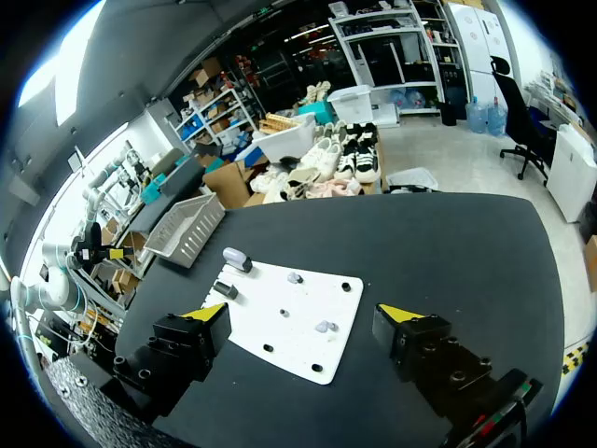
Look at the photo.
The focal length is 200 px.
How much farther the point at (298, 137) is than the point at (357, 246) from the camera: 78.2 cm.
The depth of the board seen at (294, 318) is 27.3 cm.
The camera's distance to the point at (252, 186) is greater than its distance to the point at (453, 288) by 93.9 cm.
